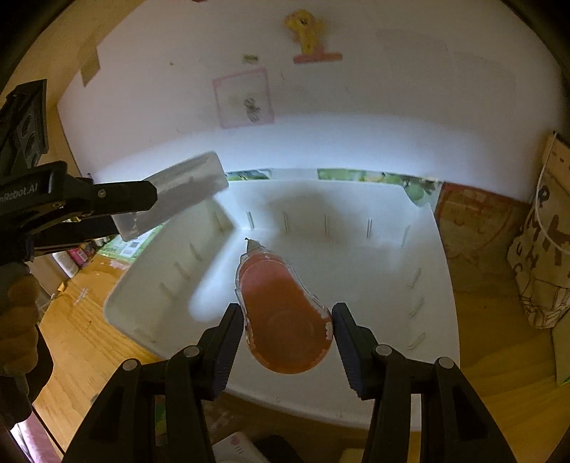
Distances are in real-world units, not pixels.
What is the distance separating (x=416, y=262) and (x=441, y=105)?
0.18m

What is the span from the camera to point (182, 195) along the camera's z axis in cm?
13.2

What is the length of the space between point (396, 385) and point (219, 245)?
31.9cm

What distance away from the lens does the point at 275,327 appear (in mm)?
106

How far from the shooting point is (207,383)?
64mm

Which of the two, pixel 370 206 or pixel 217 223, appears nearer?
pixel 370 206

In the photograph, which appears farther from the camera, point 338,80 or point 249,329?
point 338,80

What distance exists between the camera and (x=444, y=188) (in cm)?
21.2

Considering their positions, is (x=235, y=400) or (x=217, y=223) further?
(x=217, y=223)

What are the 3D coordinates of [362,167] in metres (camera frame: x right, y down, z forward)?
(0.087, -0.098, 0.233)

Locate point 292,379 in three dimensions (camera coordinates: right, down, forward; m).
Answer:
(0.004, 0.120, 0.182)

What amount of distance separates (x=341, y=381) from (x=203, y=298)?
19.4 centimetres

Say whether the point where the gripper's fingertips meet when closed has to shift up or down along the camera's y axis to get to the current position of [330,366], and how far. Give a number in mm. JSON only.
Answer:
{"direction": "down", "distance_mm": 72}

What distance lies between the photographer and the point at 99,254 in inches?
16.01

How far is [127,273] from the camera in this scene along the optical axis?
0.650ft

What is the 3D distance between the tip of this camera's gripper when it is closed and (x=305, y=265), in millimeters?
156

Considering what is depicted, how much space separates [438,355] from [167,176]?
0.22 metres

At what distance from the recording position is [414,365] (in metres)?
0.07

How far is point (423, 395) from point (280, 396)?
149 mm

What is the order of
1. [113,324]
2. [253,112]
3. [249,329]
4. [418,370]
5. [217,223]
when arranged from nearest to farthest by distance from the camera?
1. [418,370]
2. [249,329]
3. [113,324]
4. [253,112]
5. [217,223]

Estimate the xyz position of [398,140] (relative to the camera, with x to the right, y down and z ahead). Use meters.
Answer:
(0.120, -0.121, 0.197)

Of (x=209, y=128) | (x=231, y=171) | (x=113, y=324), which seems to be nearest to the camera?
(x=113, y=324)

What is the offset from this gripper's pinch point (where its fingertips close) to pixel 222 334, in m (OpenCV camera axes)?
(-0.030, 0.000, -0.041)

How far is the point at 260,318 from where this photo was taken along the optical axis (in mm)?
108

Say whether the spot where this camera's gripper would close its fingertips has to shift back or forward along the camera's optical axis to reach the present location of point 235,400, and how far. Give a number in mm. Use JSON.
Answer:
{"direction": "forward", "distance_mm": 42}

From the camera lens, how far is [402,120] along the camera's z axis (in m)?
0.18

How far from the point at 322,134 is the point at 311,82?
6.2 cm
